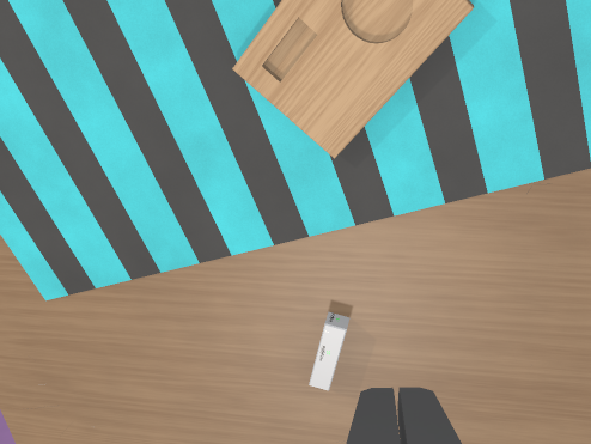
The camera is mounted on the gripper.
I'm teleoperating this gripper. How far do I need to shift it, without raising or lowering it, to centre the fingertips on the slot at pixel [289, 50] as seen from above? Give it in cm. 7.6
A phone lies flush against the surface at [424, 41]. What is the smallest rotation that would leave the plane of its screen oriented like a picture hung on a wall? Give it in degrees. 90
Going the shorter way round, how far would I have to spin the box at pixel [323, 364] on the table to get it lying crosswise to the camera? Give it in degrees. 80
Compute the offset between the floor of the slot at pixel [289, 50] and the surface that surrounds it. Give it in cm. 0.5
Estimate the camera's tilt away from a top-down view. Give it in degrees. 30
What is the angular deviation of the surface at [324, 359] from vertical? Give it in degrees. 90
